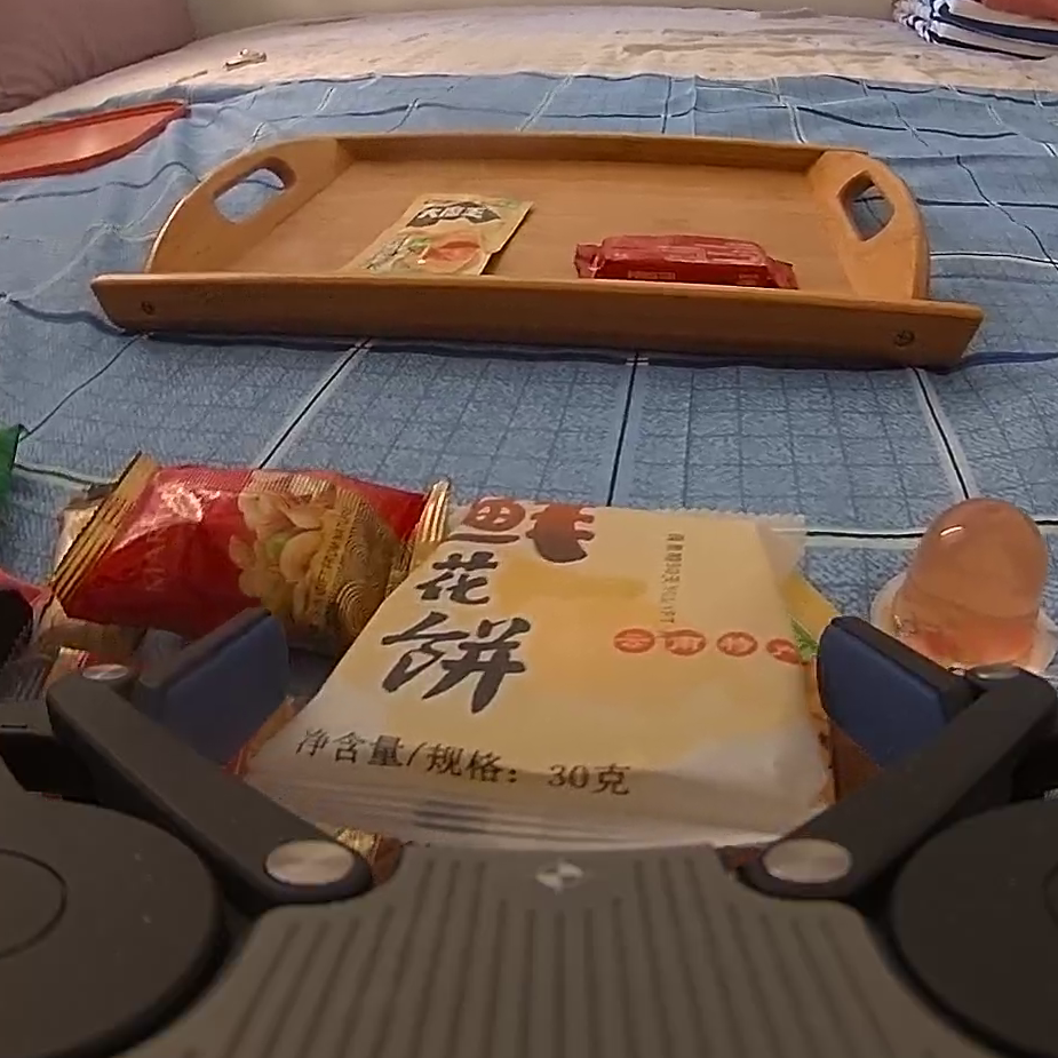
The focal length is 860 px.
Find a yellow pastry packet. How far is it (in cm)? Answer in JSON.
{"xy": [562, 657], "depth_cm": 14.6}
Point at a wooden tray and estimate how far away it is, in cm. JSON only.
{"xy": [207, 291], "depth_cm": 33.3}
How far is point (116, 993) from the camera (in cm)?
3.9
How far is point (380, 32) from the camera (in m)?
1.349
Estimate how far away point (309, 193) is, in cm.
47.8
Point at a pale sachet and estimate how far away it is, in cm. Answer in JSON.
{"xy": [442, 236], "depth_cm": 39.1}
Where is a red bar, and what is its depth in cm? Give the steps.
Pixel: (682, 259)
Edges: (574, 253), (791, 265)
Span in the image = sqrt((791 - 574)^2 + (265 - 253)^2) = 217 px
Real span ≈ 9.4 cm
Distance from the camera = focal length * real span / span in the image = 860 * 9.4 / 217 = 37.3 cm
